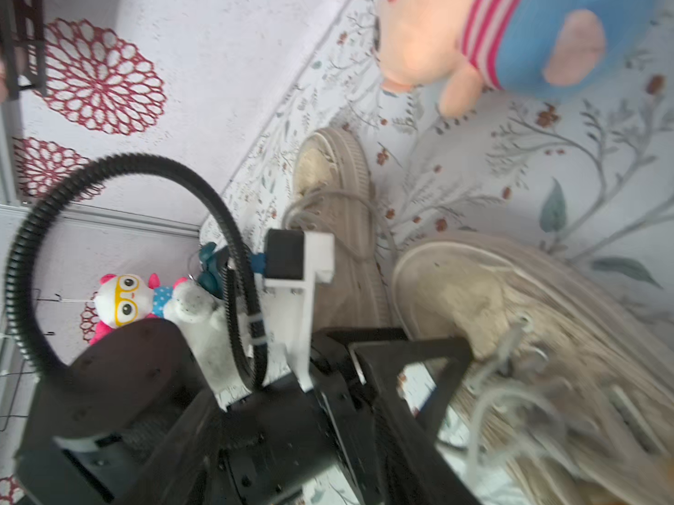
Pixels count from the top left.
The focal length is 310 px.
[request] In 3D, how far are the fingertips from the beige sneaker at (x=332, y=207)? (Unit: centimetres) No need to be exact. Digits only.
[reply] 23
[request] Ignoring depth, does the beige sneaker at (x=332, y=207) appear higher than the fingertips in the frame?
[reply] yes
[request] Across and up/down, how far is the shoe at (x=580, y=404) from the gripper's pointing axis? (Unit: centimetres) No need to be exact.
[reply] 13 right, 4 down
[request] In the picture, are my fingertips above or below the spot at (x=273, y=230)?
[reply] below
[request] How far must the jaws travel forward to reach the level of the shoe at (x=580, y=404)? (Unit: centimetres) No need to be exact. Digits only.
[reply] 3
